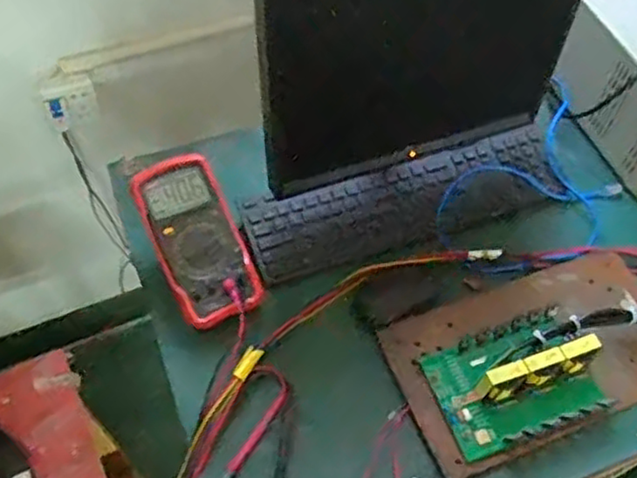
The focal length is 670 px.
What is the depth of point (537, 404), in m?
0.711
